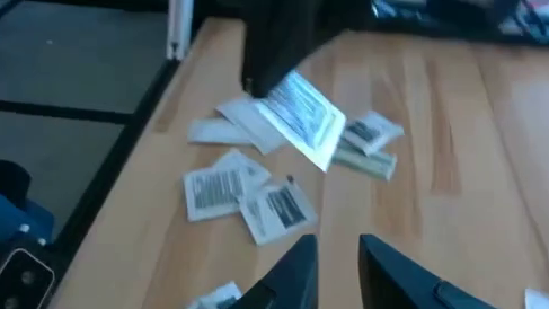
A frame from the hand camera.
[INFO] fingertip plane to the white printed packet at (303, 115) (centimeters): 6.7
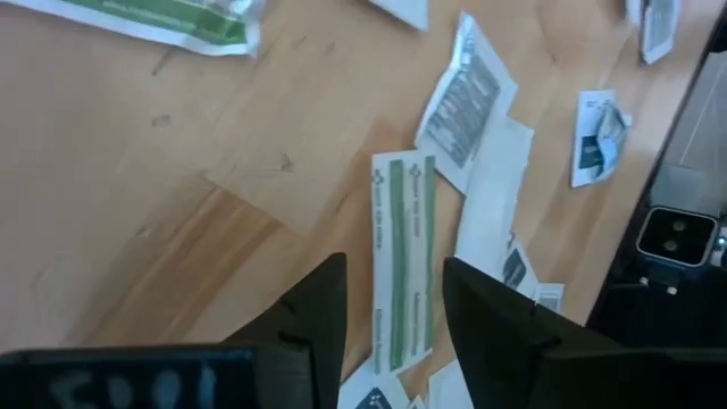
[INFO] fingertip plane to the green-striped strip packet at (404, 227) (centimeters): 3.5
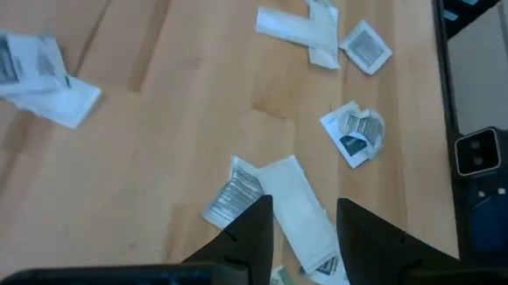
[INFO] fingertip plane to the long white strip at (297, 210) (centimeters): 10.9
